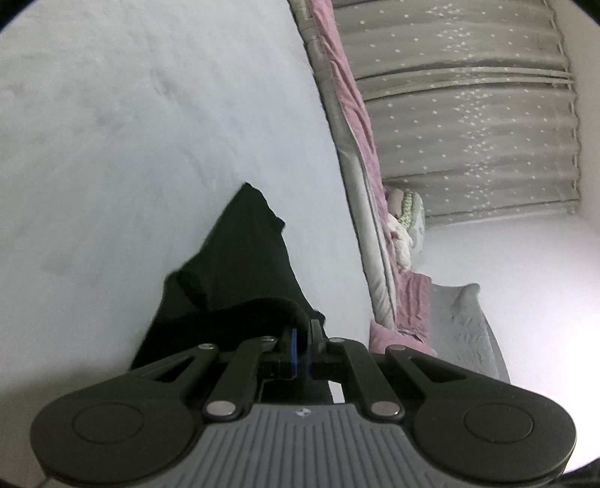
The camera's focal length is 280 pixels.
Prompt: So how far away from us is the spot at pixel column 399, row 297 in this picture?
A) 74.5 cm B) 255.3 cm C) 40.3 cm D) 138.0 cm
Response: D

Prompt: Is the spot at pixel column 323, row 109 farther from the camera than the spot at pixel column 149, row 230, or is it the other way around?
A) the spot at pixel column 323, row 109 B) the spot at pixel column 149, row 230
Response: A

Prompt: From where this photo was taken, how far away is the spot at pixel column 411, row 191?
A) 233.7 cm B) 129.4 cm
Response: A

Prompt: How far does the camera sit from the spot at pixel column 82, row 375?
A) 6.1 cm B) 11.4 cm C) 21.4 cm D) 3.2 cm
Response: B

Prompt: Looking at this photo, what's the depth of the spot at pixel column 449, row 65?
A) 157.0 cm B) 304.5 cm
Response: A

